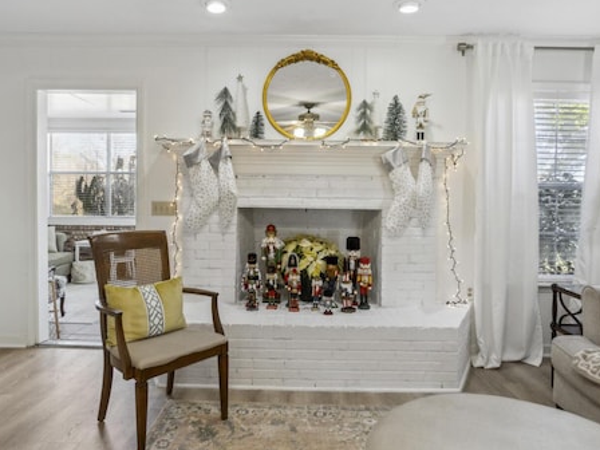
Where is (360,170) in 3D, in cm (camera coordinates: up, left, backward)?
(39, -43, -319)

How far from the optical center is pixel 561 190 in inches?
136

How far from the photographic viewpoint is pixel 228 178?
307 centimetres

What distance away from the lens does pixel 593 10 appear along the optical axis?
281 centimetres

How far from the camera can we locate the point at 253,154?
319 centimetres

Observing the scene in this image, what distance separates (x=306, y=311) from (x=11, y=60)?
9.49 ft

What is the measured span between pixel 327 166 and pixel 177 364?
5.62 feet

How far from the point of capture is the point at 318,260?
3228 mm

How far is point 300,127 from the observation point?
3.33 metres

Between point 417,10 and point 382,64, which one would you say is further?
point 382,64

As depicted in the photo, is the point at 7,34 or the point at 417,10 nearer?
the point at 417,10

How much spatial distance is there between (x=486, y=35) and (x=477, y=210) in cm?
127

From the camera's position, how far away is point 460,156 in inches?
128

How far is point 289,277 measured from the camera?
3098 mm

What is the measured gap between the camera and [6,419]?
2314 mm

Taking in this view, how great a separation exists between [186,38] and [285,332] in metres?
2.24

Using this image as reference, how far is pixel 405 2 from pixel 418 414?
7.55 ft

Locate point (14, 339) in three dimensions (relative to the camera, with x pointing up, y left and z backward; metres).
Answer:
(-0.88, 2.20, -3.41)

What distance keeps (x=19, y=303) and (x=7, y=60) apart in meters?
1.84

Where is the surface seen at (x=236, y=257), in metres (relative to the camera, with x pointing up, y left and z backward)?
(-0.23, 0.45, -3.18)
